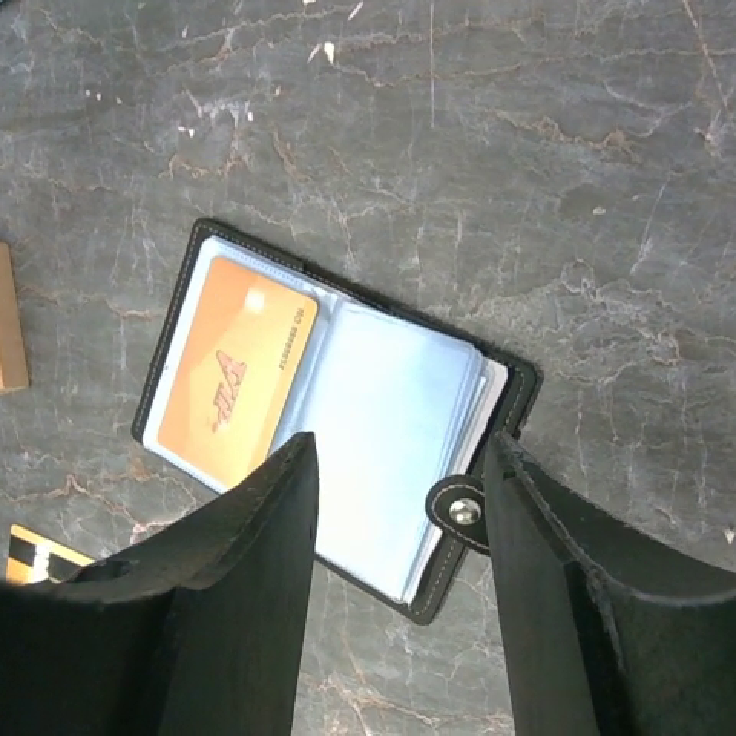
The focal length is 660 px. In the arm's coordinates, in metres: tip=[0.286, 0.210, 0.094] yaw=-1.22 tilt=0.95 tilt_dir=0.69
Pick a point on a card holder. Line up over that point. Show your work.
Card holder: at (287, 264)
Where the gripper would land: (502, 417)
Offset right in the image ≈ -0.088 m
Offset up in the image ≈ 0.057 m
Image right, in the arm's axes = (cos(yaw), sin(yaw)) = (cos(-1.22), sin(-1.22)) = (0.344, -0.939)
Image up, in the arm's axes = (-sin(yaw), cos(yaw)) = (0.939, 0.344)
Move = offset right · image right + offset up · image up = -0.088 · (0.344, -0.939) + 0.057 · (0.939, 0.344) = (0.023, 0.102) m
Goal = tip + move = (0.286, 0.210) + (0.023, 0.102) = (0.309, 0.312) m
Distance to move = √(0.023² + 0.102²) = 0.105 m
Lined up before the move (within 0.02 m)? 0.105 ≥ 0.02, so no
